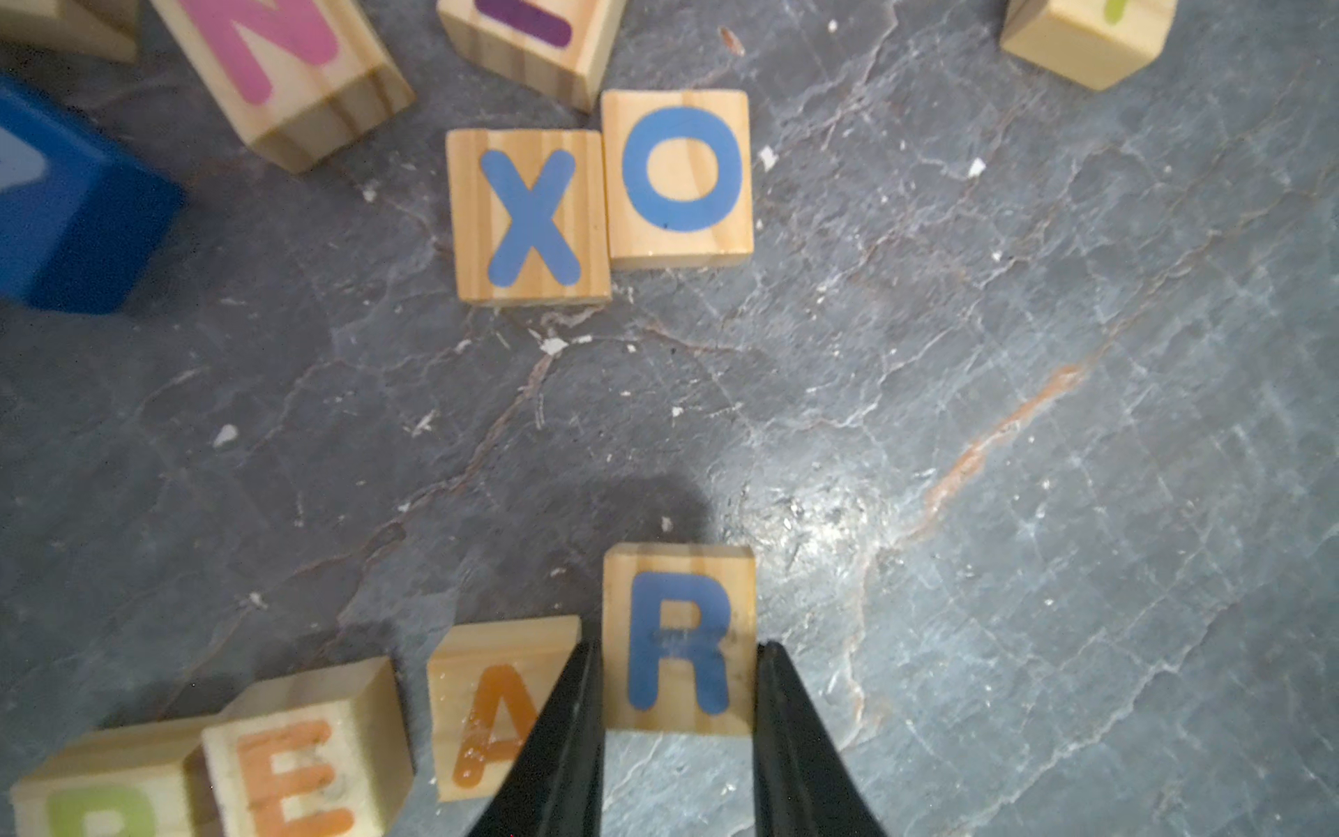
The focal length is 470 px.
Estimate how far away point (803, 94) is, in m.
0.11
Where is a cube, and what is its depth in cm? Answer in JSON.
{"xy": [527, 178], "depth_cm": 9.0}
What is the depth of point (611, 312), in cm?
10.8
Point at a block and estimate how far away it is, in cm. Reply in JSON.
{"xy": [681, 594], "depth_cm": 9.0}
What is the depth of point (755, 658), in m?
0.09
